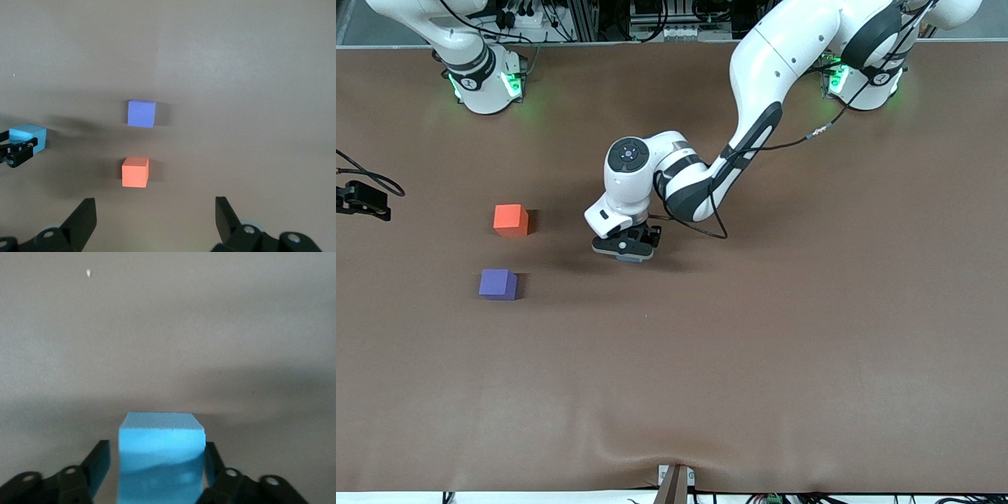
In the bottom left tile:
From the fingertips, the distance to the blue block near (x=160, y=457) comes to 3.0 cm.
